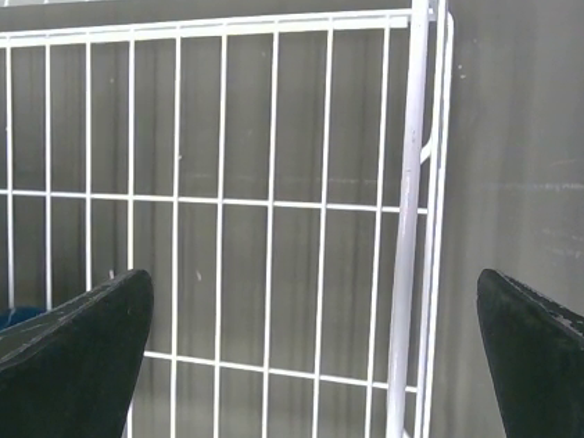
- the spot at pixel [484, 111] camera depth (cm): 27.1
- camera proximity the spot at pixel [154, 171] vs the spot at pixel [540, 239]: spot at pixel [540, 239]
- the spot at pixel [88, 406] range from camera (cm): 11.1
- the spot at pixel [477, 388] z-depth (cm): 28.5
- sensor-to-spot at pixel [250, 85] distance (cm): 31.0
